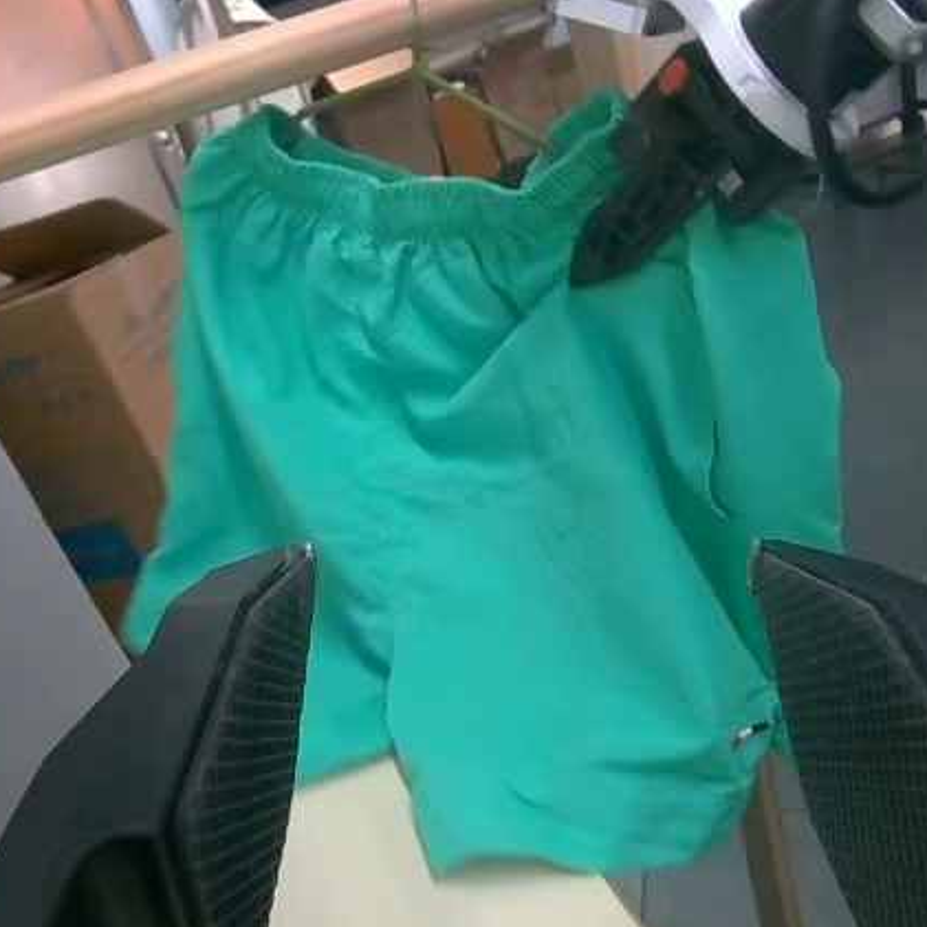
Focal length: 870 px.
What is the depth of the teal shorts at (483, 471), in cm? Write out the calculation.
Actual size: about 28.8 cm
Endpoints: (483, 181), (483, 862)
Size in the image = 862 - 181 = 681 px
Depth = focal length * actual size / size in the image = 870 * 28.8 / 681 = 36.8 cm
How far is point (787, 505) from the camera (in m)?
0.359
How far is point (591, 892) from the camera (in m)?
0.335
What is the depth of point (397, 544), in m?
0.415
